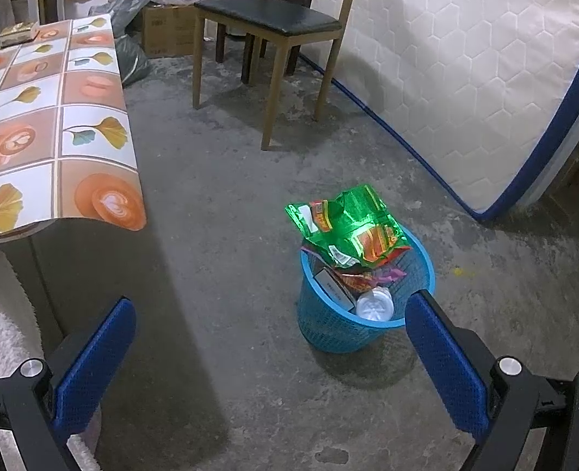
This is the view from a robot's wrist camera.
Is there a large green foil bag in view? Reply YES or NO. YES.
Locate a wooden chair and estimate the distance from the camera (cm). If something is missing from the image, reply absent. (277, 14), 85.5 cm
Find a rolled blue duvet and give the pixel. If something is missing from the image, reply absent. absent
